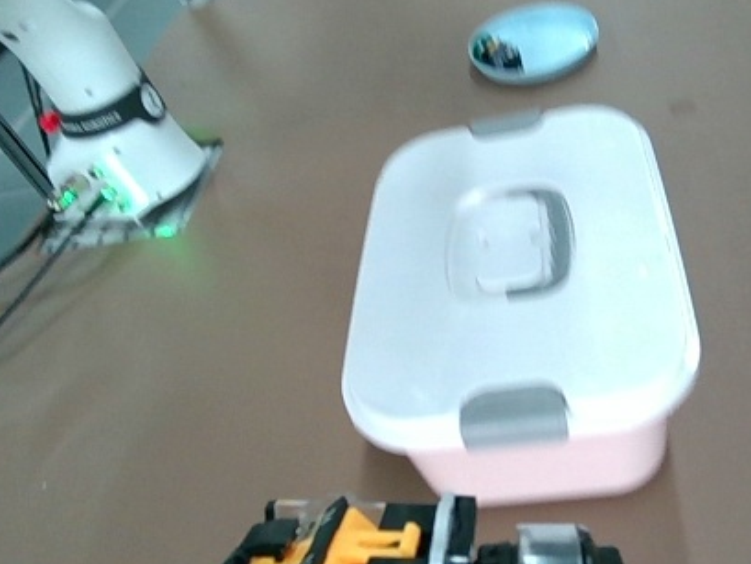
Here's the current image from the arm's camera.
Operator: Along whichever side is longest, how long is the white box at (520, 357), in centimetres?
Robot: 33.3 cm, roughly.
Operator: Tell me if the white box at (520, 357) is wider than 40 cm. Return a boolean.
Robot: false
